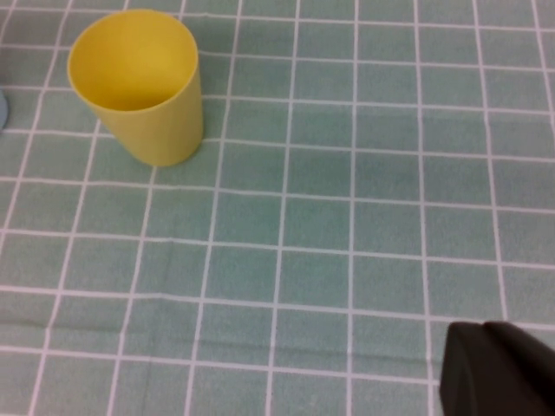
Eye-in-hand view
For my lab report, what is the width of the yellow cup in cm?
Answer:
10.2 cm
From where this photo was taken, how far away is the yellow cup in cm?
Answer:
38.1 cm
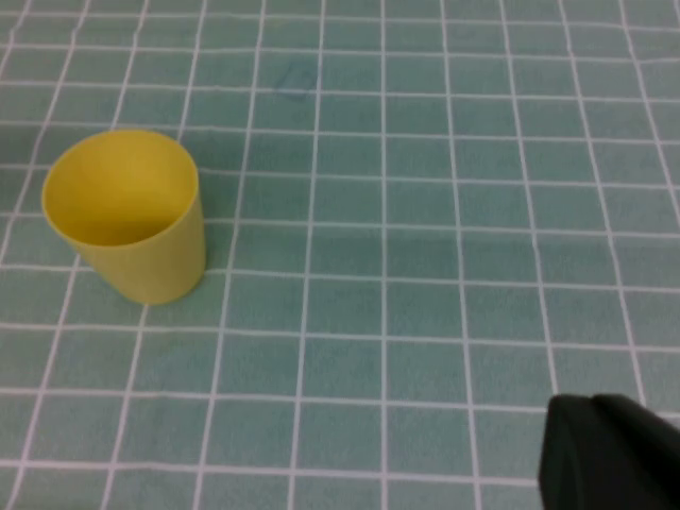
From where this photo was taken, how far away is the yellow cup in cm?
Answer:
40.2 cm
